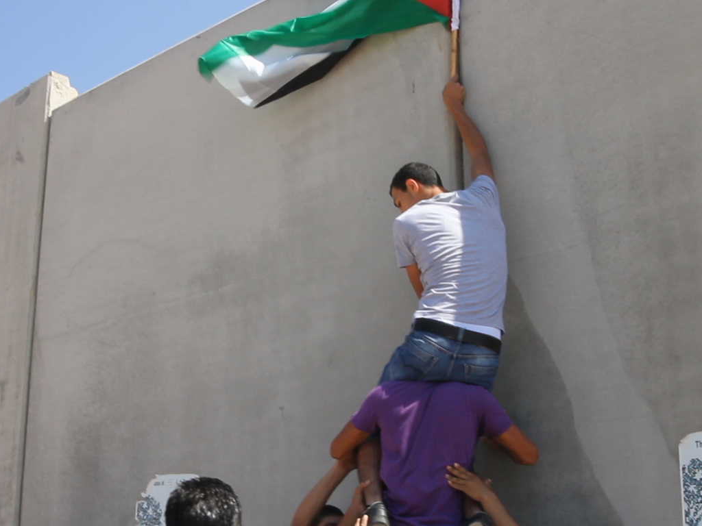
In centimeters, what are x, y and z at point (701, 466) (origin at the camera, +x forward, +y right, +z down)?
(349, 125, 73)

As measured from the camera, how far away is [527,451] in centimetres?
373

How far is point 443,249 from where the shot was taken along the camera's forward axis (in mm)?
3872

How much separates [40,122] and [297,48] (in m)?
2.57

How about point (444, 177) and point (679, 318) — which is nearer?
point (679, 318)

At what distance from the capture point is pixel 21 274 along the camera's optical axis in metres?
6.52

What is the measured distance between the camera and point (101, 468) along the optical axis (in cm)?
557

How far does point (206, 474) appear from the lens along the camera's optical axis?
16.4ft

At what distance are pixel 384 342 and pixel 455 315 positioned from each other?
2.56ft

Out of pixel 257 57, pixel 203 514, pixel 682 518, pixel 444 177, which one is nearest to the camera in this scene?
pixel 203 514

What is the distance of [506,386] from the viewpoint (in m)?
4.04

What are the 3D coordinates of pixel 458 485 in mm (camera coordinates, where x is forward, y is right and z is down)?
(3560, 393, 817)

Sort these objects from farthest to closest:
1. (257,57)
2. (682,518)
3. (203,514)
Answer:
(257,57)
(682,518)
(203,514)

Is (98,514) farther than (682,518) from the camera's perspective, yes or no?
Yes

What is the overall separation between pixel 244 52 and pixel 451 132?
1.40 m

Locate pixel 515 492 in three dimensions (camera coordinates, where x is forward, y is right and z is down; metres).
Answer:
(3.91, 0.66, 0.93)

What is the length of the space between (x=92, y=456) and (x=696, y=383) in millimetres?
3534

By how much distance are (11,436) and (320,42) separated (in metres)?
3.22

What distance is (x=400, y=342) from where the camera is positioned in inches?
173

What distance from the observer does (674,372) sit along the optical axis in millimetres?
3636

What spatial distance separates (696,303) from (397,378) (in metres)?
1.16

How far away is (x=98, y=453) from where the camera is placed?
5618 millimetres
